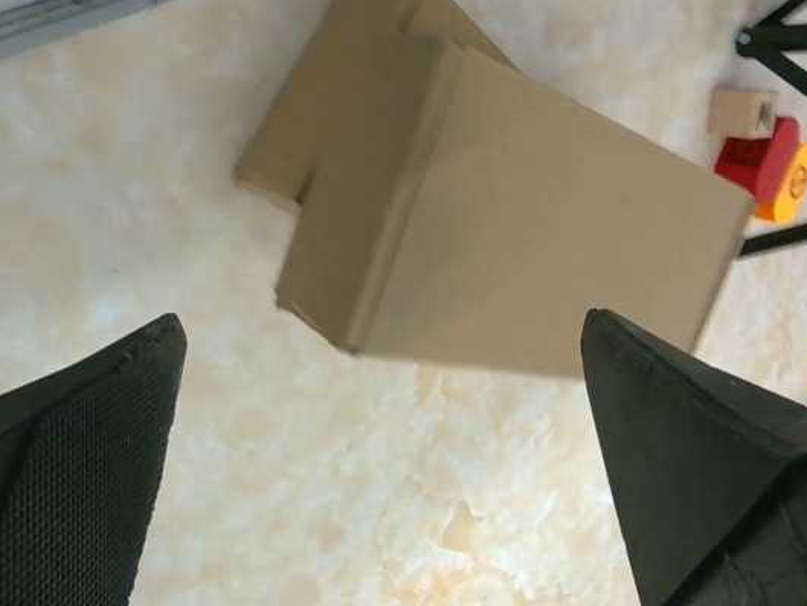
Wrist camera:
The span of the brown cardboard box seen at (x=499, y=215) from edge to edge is 3.5 inches.
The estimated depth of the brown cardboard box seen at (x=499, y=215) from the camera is 7.9 inches.
